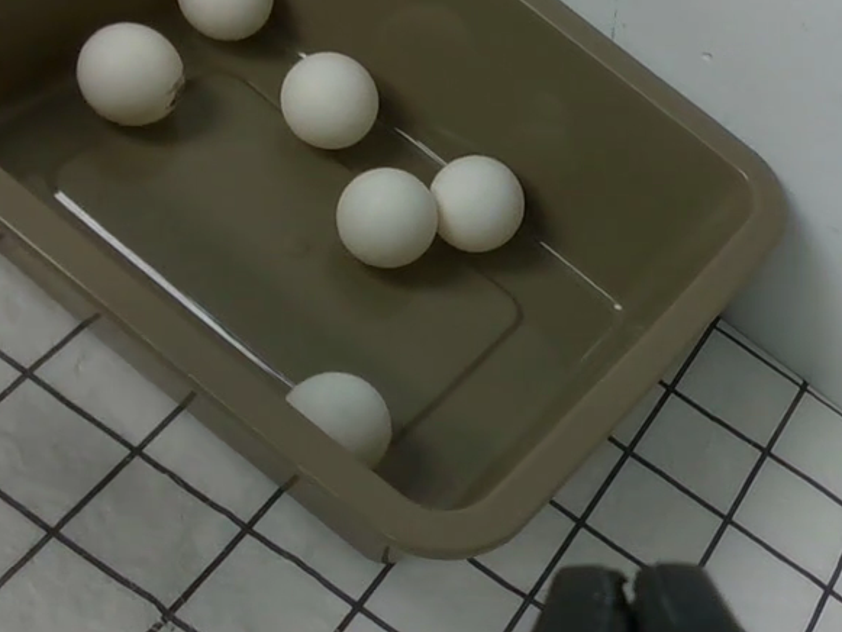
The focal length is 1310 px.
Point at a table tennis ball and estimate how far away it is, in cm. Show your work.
Position in the image: (389, 208)
Opposite edges: (336, 218), (436, 218)
Apparent size = 436 - 336 = 100 px
Real size ≈ 3.9 cm
Distance from the camera = focal length * real size / apparent size = 1310 * 3.9 / 100 = 51.1 cm
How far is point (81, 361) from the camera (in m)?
0.475
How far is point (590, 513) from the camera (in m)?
0.506
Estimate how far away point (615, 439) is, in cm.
52.9
